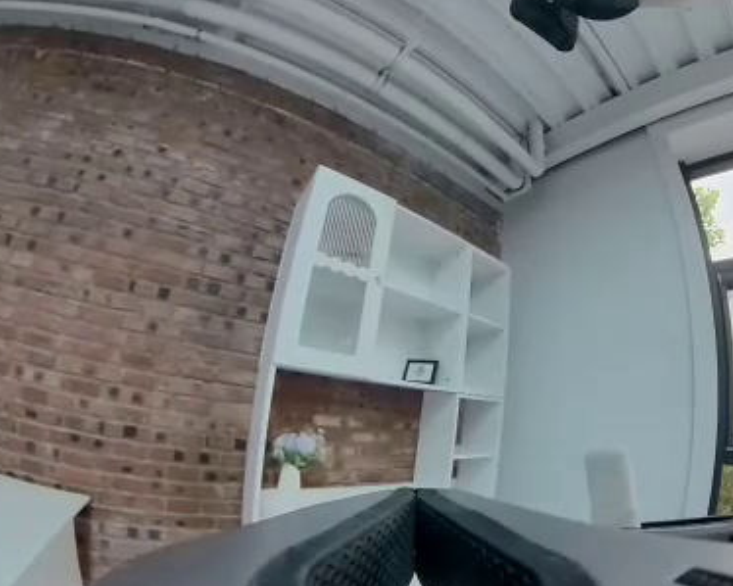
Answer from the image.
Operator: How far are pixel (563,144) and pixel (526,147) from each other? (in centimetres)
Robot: 23.0
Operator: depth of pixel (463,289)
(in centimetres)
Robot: 117.7
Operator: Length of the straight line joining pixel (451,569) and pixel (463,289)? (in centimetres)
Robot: 117.6
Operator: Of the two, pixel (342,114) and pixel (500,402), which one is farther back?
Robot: pixel (342,114)
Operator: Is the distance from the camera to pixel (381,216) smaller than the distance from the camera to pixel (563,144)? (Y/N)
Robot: Y
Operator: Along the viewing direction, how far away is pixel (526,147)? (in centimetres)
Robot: 160.4
